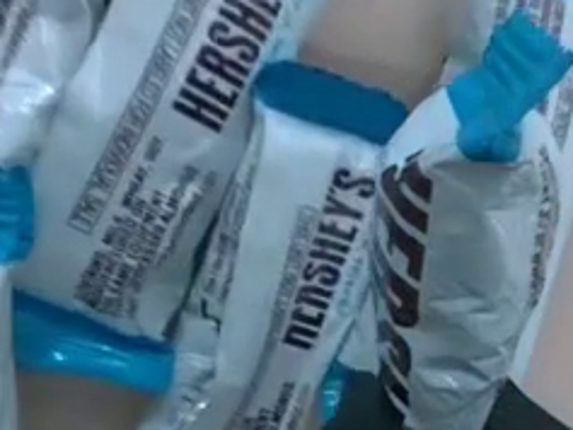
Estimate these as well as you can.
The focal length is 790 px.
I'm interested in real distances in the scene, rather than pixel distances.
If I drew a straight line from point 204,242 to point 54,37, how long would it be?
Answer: 3.4 centimetres.
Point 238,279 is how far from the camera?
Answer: 11.4 centimetres.
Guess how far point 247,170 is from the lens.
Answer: 11.3 centimetres.
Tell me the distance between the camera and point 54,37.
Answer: 10.9 centimetres.
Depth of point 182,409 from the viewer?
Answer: 11.9 centimetres.
